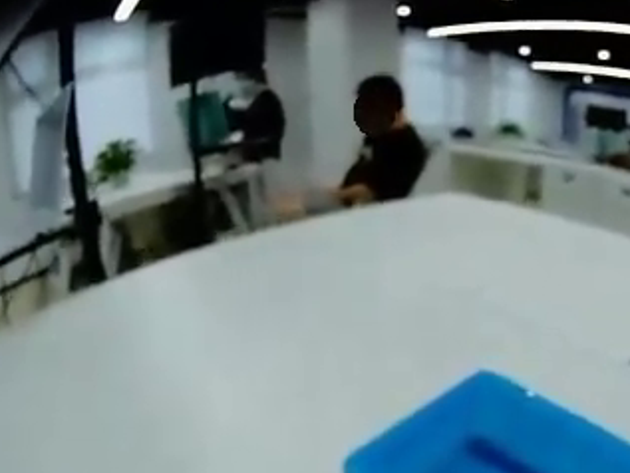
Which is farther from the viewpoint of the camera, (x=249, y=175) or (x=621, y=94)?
(x=621, y=94)

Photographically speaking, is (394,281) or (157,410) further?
(394,281)

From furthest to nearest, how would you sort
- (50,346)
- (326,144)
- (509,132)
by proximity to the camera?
(509,132) → (326,144) → (50,346)

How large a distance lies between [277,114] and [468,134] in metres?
3.621

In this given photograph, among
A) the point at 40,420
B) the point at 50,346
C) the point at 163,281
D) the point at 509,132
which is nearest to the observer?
the point at 40,420

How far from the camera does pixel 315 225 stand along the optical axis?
0.848 metres

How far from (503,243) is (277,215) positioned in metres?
1.568

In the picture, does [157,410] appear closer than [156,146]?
Yes

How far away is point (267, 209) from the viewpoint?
2.312m

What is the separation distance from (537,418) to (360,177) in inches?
71.54

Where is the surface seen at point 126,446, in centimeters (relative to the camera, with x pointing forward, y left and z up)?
(27.8, 15.5, -15.0)

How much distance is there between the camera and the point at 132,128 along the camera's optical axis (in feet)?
12.314

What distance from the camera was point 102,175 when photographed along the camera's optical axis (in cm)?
278.5

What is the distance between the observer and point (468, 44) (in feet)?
16.269

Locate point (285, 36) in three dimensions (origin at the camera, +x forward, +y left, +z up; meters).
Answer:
(4.207, 0.395, 2.186)

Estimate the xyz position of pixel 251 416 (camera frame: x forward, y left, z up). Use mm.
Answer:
(302, 52, -135)

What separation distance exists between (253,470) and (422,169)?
6.051 ft

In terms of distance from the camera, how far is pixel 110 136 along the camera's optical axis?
367.0 cm

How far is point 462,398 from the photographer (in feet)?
0.739

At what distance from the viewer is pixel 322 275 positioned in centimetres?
57.7

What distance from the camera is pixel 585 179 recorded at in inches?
82.28

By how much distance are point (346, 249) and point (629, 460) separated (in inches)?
21.52

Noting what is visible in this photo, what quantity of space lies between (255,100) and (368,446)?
2412 mm
